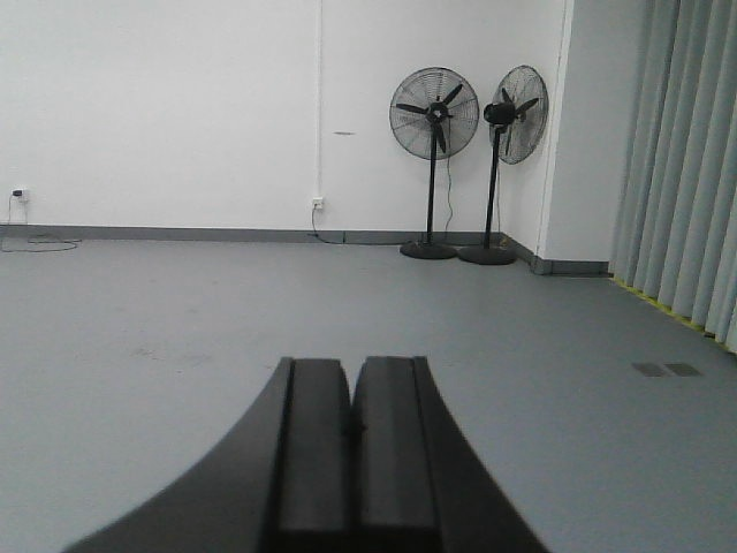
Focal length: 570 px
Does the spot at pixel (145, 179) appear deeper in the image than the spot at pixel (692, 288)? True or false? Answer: True.
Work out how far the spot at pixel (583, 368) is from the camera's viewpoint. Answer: 7.4 feet.
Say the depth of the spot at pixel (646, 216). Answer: 10.0 feet.
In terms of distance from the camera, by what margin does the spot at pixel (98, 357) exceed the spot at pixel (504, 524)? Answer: 7.1 feet.
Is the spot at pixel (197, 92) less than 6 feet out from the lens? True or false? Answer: False.
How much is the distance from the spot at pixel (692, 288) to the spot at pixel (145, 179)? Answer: 10.9 feet.
